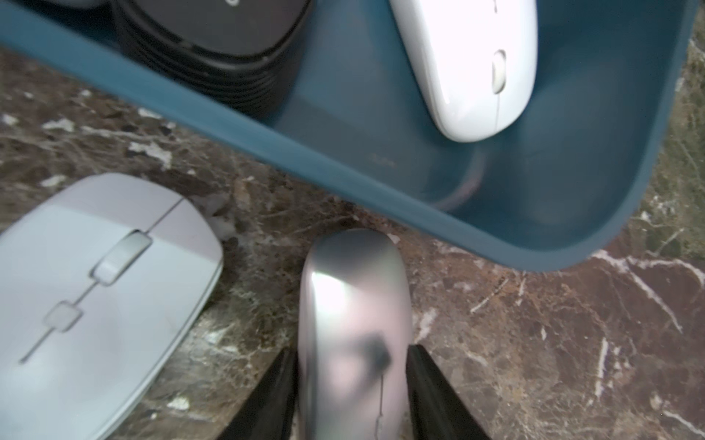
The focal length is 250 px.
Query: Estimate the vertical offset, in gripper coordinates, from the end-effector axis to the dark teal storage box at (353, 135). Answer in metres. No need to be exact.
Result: up by 0.07 m
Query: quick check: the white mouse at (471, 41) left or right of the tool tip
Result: right
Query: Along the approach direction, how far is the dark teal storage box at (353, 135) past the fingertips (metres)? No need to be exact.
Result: 0.06 m
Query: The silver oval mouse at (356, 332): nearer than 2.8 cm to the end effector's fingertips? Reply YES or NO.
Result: YES
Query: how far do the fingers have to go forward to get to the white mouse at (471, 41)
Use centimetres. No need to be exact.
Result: 6 cm
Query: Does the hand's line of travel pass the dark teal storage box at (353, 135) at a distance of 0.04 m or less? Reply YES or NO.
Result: NO
